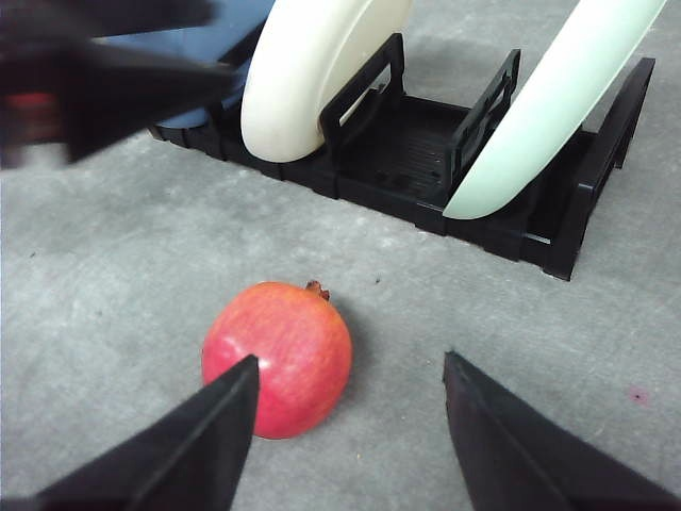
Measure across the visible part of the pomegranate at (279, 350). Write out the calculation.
True size ≈ 7.5 cm
Opposite edges: (231, 302), (334, 405)
Size in the image = sqrt((334 - 231)^2 + (405 - 302)^2) = 146 px
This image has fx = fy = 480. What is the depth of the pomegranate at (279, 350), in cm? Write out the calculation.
Depth = focal length * true size / size in the image = 480 * 7.5 / 146 = 24.7 cm
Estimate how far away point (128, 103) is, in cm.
22.0
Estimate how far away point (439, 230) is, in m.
0.33
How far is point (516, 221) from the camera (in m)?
0.29
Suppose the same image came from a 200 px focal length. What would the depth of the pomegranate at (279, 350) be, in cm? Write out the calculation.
Depth = focal length * true size / size in the image = 200 * 7.5 / 146 = 10.3 cm
